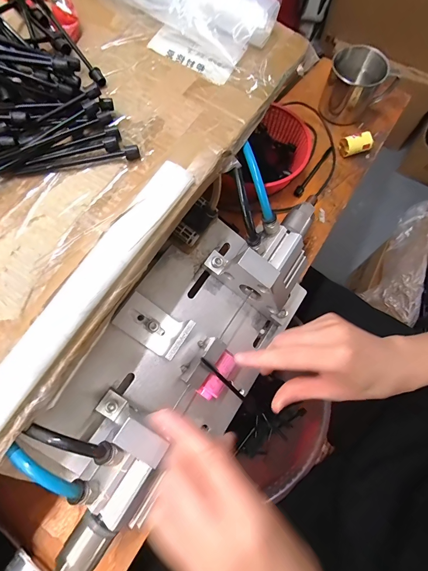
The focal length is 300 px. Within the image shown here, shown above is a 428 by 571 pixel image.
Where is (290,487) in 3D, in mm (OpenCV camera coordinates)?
(112, 296, 440)

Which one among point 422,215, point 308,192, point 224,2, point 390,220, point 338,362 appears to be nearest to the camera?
point 338,362

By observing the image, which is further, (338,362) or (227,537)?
(338,362)

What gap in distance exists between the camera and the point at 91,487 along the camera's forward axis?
0.684 feet

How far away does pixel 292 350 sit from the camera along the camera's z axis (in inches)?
9.27

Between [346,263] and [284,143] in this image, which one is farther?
[346,263]

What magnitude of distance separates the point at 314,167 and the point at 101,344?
366 mm

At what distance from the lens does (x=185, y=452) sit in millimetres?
183

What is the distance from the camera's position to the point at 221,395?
31.1 cm

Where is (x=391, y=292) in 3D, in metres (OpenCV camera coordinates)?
(0.384, 0.015, 0.651)

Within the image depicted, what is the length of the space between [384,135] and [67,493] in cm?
56.2

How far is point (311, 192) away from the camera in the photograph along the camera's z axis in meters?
0.41

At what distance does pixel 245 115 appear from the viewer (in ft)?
0.88

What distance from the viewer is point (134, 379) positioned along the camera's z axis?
0.28 metres

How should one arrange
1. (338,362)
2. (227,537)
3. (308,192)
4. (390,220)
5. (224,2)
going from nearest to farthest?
1. (227,537)
2. (338,362)
3. (224,2)
4. (308,192)
5. (390,220)

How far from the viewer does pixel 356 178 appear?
419 mm

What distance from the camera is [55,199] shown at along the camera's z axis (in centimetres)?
23.8

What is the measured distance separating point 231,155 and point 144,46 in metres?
0.14

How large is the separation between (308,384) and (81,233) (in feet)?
0.72

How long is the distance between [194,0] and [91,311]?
28.9 centimetres

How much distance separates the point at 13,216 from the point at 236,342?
0.23 meters

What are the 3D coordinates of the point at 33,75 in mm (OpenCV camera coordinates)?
(-143, -166, 237)
